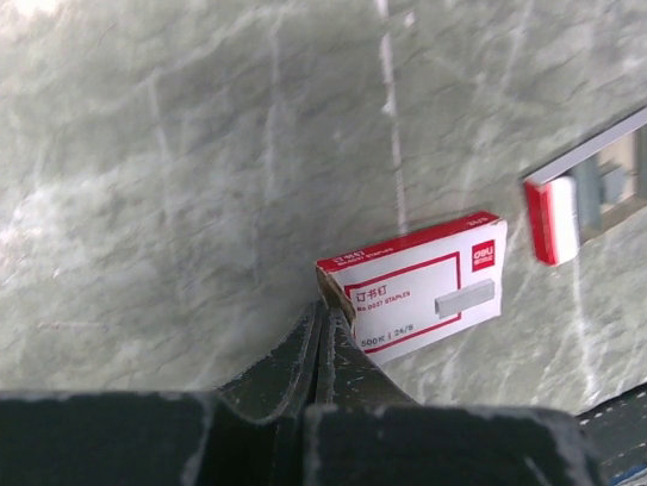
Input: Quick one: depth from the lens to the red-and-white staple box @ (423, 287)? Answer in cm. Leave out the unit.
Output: 15.5
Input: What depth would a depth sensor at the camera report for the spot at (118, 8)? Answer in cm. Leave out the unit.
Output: 11.3
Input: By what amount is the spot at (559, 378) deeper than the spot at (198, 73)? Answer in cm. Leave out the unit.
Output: 9.4
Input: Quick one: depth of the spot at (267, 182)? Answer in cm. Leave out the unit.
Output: 13.8
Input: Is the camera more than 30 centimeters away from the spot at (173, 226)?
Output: nope
